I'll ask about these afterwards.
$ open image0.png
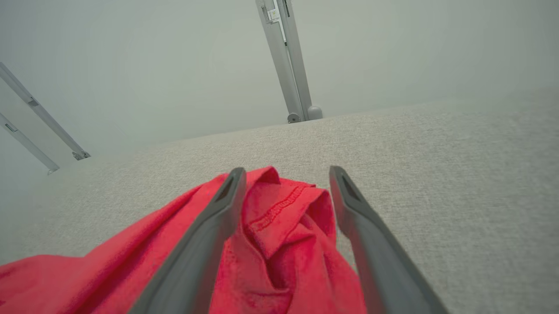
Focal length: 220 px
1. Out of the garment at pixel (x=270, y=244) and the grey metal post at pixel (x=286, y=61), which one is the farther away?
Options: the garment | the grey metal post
the grey metal post
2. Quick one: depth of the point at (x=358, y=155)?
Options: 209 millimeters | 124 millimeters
209 millimeters
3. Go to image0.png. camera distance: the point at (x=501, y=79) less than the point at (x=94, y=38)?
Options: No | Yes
Yes
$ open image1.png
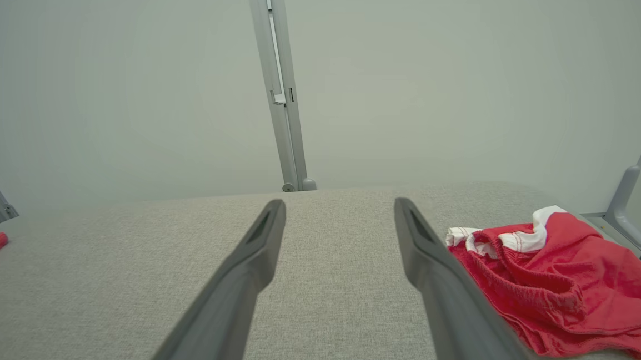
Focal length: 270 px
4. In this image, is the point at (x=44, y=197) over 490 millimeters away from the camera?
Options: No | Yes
Yes
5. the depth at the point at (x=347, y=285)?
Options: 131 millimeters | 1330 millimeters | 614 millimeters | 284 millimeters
284 millimeters
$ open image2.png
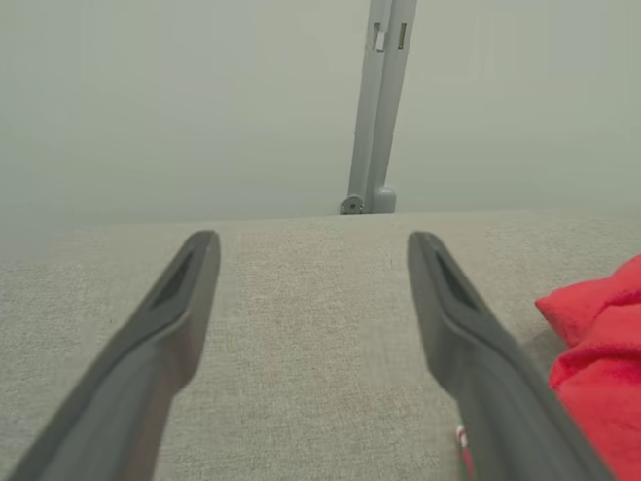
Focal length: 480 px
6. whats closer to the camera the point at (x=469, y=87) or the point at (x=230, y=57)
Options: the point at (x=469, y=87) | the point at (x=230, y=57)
the point at (x=230, y=57)
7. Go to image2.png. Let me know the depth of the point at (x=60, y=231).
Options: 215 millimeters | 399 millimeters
399 millimeters
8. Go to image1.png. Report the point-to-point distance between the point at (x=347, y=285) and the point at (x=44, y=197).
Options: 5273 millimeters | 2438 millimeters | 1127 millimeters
1127 millimeters
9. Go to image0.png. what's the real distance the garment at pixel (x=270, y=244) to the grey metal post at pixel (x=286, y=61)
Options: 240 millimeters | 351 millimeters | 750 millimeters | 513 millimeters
513 millimeters
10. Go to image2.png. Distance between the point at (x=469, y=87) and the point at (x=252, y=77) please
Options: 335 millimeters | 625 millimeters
335 millimeters
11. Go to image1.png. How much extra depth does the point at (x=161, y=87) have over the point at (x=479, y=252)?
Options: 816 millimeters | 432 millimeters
432 millimeters
